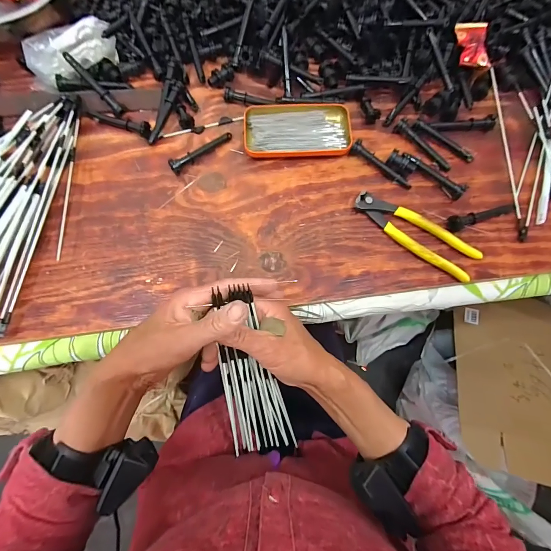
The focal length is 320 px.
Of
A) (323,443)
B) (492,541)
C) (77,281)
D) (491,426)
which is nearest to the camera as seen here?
(492,541)

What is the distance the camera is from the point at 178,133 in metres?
0.446

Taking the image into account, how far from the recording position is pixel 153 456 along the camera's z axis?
29.8 cm

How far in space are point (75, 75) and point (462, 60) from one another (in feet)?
1.865

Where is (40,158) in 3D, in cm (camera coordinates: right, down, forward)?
(-29.7, -14.8, 39.9)

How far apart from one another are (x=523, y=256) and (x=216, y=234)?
15.63 inches

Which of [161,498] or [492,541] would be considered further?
[161,498]

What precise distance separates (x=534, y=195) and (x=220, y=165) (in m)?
0.433

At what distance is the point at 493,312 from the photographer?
0.830 meters

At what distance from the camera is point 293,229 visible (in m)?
0.407

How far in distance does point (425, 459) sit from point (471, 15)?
61.6 cm

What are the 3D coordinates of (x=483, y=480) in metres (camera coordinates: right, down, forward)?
(0.540, 0.532, 0.818)

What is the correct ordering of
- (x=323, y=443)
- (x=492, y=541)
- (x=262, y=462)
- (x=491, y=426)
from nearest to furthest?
(x=492, y=541)
(x=262, y=462)
(x=323, y=443)
(x=491, y=426)

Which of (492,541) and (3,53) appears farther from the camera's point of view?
(3,53)

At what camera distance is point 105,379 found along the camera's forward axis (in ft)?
0.882

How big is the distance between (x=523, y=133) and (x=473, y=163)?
0.097m

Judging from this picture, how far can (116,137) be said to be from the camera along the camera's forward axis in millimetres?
447

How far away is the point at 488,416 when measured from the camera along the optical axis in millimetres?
711

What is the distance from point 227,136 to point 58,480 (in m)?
0.426

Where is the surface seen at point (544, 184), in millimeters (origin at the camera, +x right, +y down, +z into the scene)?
(368, -125, 432)

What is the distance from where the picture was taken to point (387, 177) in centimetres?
43.5

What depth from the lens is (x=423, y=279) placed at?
39.4 centimetres

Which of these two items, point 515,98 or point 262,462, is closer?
point 262,462
